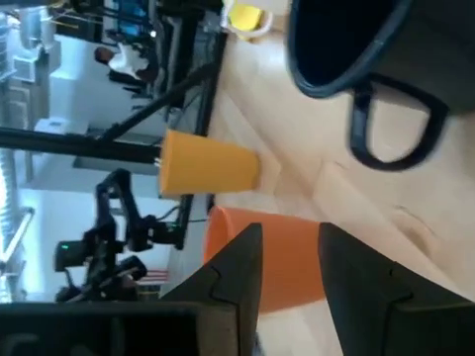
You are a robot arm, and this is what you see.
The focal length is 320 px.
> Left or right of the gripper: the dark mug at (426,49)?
right
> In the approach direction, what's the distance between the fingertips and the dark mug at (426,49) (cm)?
3.2cm
